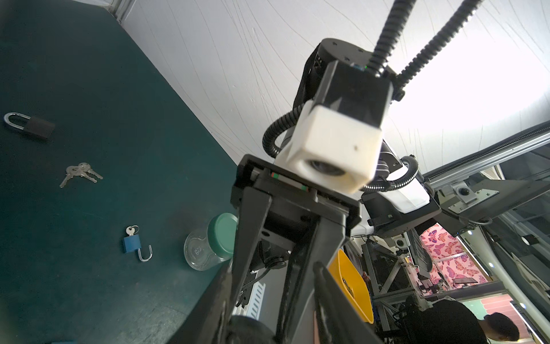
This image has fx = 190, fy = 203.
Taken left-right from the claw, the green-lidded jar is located 15.6 centimeters to the left.
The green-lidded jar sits 44.0 centimeters from the camera.
